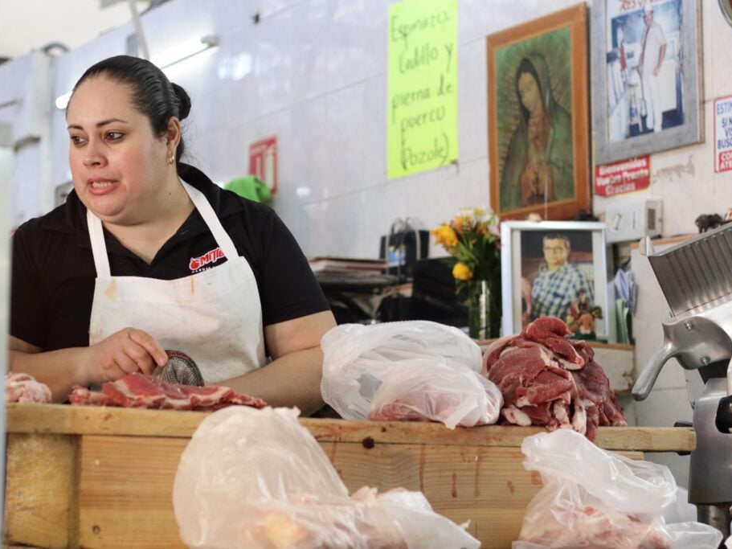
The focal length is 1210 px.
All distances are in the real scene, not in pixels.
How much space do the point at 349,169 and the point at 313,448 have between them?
15.4 feet

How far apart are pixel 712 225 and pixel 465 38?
6.39ft

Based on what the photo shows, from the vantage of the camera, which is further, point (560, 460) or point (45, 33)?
point (45, 33)

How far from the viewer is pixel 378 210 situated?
6407 mm

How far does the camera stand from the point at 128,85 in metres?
3.11

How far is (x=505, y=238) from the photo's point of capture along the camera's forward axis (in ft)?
16.2

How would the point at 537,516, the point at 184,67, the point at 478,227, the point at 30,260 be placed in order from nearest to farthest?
1. the point at 537,516
2. the point at 30,260
3. the point at 478,227
4. the point at 184,67

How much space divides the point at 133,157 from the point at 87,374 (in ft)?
2.00

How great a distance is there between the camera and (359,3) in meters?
6.66

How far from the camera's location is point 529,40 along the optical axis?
18.2ft

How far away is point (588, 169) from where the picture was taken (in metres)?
5.21

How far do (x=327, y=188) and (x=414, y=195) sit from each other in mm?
794

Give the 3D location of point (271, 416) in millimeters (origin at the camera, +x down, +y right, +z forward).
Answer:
(234, -156, 1999)

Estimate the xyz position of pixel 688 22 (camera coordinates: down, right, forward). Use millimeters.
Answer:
(-996, 1276, 4818)

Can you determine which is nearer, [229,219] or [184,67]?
[229,219]

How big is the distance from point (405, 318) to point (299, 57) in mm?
2146

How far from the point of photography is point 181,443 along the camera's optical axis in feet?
6.97

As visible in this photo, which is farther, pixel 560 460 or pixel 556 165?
pixel 556 165

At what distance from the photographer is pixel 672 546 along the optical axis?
99.9 inches

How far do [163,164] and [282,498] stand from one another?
147 centimetres

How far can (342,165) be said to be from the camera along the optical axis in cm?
668

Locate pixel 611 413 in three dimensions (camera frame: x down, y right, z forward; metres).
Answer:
(0.32, 0.57, 2.83)

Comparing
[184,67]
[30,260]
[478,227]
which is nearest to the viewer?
[30,260]
